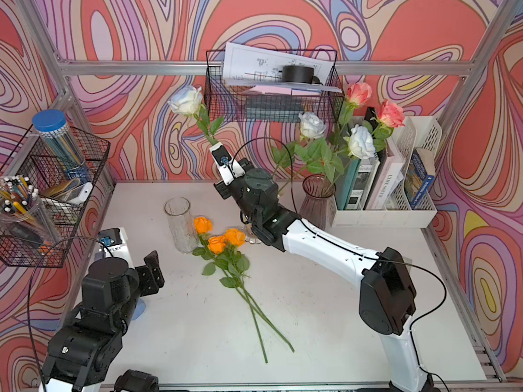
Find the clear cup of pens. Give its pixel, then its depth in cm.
(16, 203), 57.4 cm
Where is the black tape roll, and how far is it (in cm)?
(298, 74), 83.5 cm
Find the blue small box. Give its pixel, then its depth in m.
(417, 182), 1.030 m
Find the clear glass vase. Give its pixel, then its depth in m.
(181, 222), 0.906 m
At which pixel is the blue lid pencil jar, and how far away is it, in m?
(52, 124), 0.703 m
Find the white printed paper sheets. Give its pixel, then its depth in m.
(241, 63), 0.865 m
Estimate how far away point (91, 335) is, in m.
0.45
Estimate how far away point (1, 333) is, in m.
0.72
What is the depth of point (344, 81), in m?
0.97
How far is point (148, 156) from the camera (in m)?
1.18
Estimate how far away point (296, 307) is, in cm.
91.4
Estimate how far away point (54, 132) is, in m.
0.71
